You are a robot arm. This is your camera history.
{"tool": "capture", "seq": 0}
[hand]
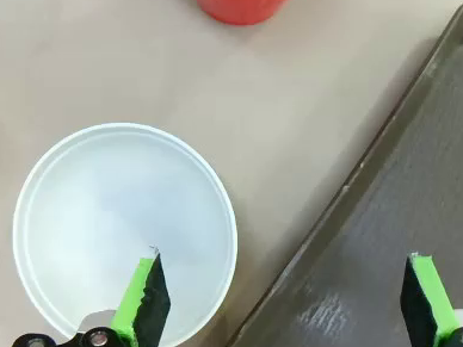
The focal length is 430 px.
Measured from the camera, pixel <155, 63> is 26.0 centimetres away.
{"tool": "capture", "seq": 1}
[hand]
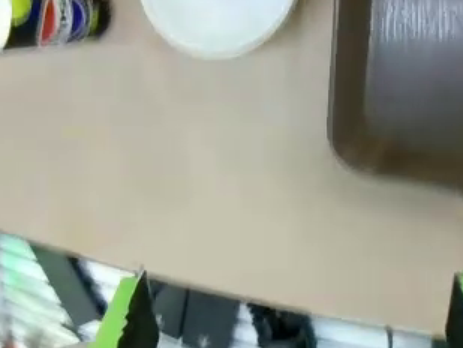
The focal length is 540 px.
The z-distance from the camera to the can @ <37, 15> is 33.9 centimetres.
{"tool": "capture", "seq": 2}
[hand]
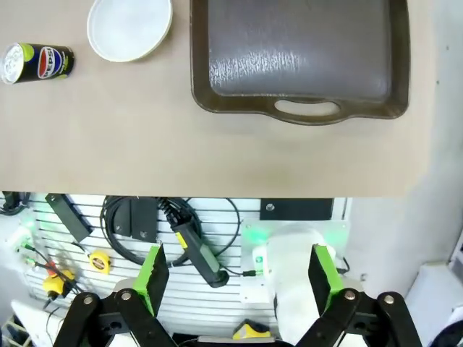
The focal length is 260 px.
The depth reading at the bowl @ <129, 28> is 29.8 centimetres.
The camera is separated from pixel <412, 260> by 149.9 centimetres.
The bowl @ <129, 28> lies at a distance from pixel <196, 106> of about 15.1 centimetres.
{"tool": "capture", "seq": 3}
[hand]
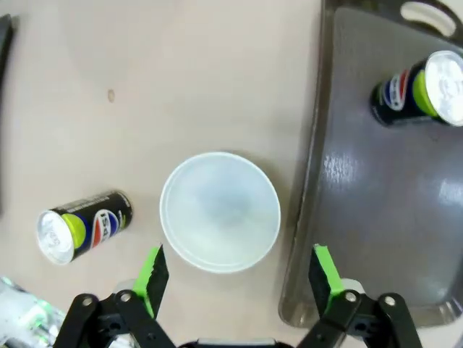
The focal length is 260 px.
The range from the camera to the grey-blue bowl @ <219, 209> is 28.4 centimetres.
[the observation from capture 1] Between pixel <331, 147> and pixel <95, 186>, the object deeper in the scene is pixel <95, 186>.
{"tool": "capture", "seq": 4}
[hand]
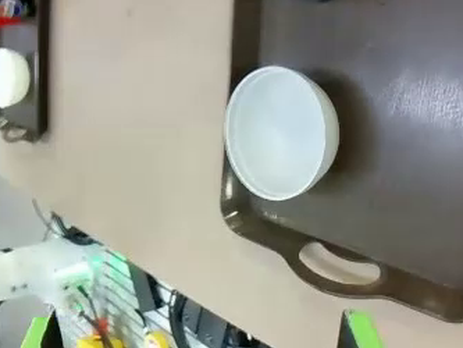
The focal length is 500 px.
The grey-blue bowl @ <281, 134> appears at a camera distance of 44.5 centimetres.
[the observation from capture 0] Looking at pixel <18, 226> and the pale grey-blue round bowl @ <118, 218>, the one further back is the pale grey-blue round bowl @ <118, 218>.
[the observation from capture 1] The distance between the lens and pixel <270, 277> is 42.2 centimetres.
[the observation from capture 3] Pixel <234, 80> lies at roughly 26.3 centimetres from the camera.
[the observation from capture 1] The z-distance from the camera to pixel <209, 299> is 61.4 centimetres.
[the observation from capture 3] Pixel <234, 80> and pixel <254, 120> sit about 4.8 centimetres from each other.
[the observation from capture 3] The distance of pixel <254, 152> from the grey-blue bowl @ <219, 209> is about 7.3 centimetres.
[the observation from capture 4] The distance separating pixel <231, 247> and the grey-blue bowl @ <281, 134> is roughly 17.3 centimetres.
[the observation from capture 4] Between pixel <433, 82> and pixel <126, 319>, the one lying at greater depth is pixel <126, 319>.
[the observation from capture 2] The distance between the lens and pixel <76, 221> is 57.0 centimetres.
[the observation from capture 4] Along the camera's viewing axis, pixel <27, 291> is 103.6 centimetres out.
